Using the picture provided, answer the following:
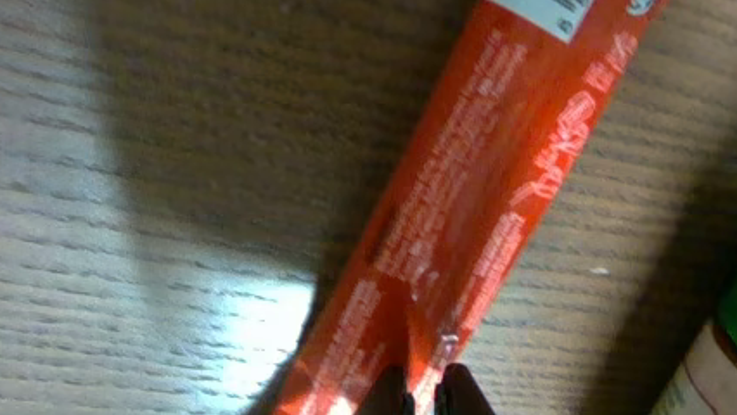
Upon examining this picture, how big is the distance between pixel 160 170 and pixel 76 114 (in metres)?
0.01

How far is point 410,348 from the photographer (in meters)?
0.10

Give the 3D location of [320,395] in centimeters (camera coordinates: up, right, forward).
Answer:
(-3.4, -0.8, 10.3)

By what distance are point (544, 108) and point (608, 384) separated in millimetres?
73

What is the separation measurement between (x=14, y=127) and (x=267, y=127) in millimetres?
35

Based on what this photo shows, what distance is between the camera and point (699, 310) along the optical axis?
0.381ft

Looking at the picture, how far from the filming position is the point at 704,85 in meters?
0.09

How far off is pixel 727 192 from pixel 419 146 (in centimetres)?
6.5

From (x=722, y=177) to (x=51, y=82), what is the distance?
0.12m

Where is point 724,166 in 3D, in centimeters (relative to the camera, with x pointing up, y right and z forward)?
(0.8, 6.8, 10.2)

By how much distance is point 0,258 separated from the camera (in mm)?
93

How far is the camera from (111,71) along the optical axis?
3.28 inches

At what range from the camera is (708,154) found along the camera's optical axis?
0.328 feet

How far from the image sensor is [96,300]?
0.322ft

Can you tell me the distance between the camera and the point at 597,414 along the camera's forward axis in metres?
0.12

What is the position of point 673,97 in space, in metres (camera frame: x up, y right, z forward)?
(0.020, 0.054, 0.094)

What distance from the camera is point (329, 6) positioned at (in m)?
0.08

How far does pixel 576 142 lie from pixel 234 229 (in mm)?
58
